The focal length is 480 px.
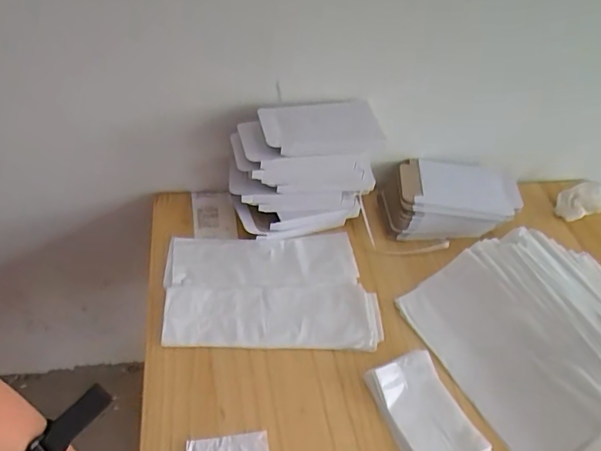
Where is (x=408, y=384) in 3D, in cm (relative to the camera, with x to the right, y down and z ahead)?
(12.2, 18.0, 54.3)

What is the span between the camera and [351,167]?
24.83 inches

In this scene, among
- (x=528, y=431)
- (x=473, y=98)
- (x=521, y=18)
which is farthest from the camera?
(x=473, y=98)

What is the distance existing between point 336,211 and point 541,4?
1.173ft

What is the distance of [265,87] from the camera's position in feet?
2.096

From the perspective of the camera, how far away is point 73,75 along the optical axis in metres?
0.576

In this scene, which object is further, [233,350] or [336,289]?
[336,289]

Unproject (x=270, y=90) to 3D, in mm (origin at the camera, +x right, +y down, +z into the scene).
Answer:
(-40, -179, 640)

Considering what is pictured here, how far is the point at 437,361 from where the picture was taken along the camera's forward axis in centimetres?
57.0

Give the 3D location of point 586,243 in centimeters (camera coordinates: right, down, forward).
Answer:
(44.4, 2.8, 74.4)

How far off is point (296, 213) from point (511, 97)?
32.0 centimetres

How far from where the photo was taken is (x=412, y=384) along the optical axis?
21.41 inches

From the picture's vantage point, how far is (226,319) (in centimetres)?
58.7

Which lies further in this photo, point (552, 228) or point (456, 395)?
point (552, 228)

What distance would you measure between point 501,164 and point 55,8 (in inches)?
25.64

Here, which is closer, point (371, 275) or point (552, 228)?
point (371, 275)

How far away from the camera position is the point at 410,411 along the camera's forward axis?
0.522 meters

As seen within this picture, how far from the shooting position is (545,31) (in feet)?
1.560

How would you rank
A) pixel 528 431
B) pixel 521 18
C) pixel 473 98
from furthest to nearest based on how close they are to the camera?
pixel 473 98 > pixel 528 431 > pixel 521 18

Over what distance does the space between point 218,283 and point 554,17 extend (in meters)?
0.465

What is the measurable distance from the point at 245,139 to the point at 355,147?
140mm

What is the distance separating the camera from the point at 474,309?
0.606m

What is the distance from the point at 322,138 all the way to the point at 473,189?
31.7 centimetres
